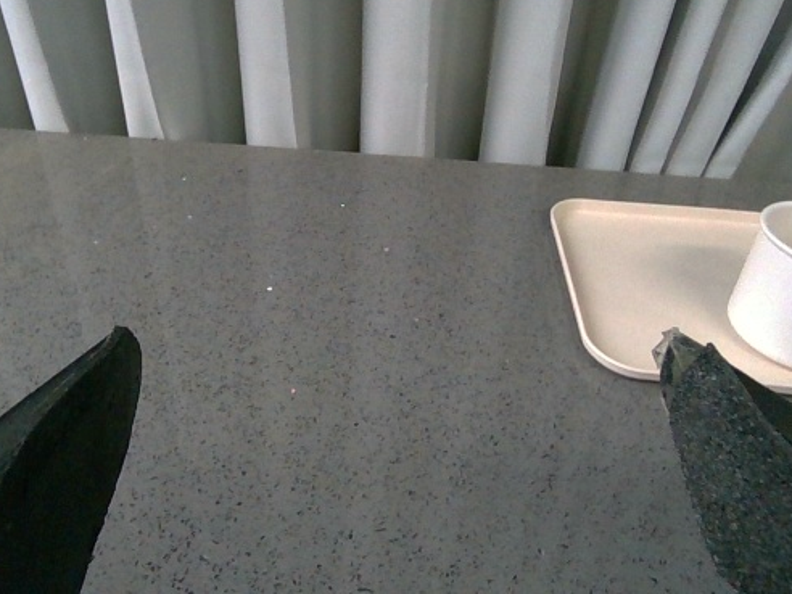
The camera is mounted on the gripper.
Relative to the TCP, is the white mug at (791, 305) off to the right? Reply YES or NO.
YES
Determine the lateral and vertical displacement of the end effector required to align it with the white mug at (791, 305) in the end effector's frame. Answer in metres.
0.279 m right, 0.180 m down
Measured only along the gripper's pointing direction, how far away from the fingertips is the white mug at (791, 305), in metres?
around 0.242 m
